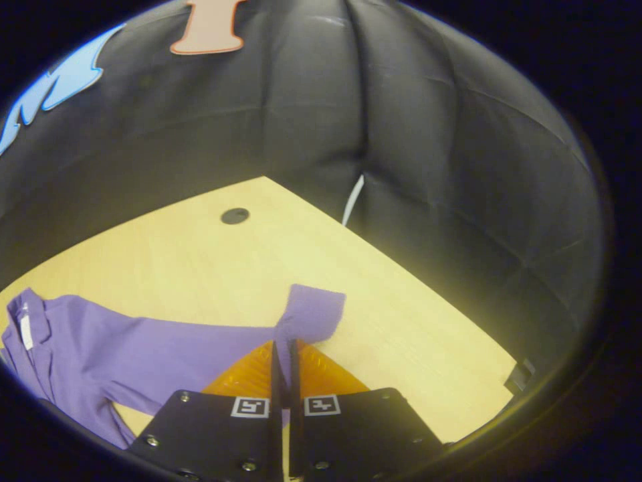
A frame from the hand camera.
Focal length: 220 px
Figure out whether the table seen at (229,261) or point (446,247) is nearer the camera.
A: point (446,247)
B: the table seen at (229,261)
B
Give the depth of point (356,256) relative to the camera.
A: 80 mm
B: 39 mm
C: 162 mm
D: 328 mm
D
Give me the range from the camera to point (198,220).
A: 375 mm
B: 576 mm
A
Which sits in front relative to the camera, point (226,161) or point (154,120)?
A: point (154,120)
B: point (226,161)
A
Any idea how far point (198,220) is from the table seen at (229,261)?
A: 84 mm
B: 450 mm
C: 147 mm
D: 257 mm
C
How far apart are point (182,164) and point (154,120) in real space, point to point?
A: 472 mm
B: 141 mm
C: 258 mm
B
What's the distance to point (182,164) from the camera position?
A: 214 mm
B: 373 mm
B
